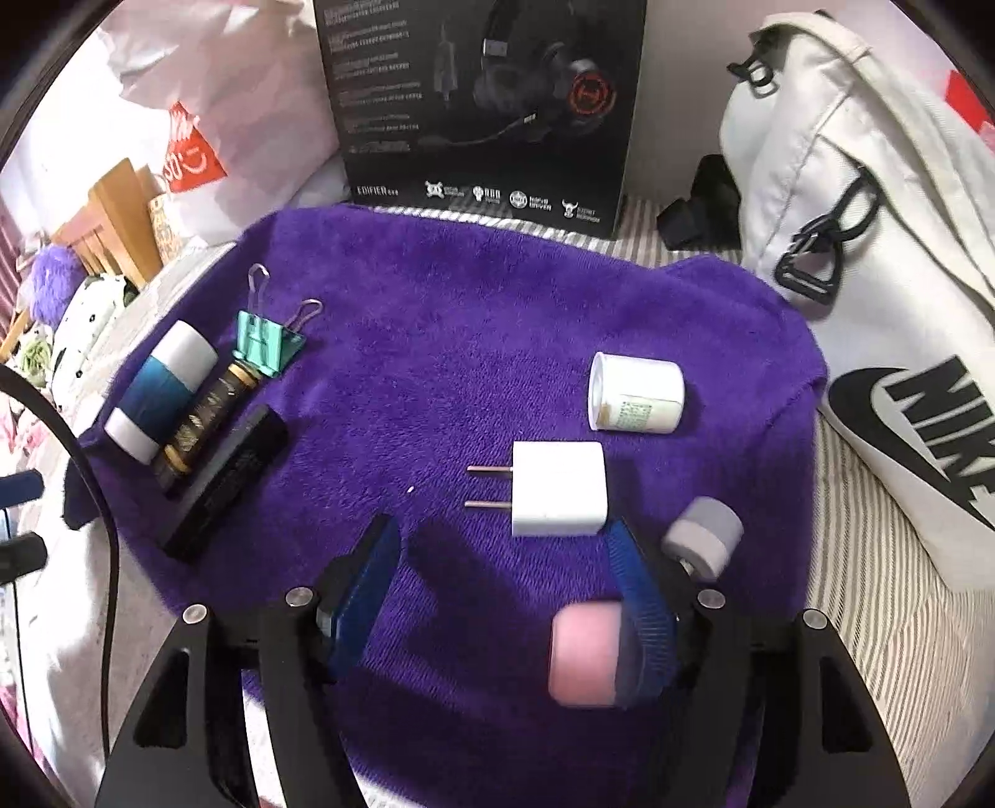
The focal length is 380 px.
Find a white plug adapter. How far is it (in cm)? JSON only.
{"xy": [557, 490], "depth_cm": 11.0}
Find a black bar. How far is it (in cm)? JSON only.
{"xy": [227, 479], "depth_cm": 12.3}
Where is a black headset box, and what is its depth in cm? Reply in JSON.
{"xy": [485, 106], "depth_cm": 16.9}
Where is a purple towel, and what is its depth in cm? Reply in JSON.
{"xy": [448, 348], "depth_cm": 17.1}
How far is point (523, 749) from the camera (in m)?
0.089
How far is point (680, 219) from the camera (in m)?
0.220
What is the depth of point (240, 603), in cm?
11.1
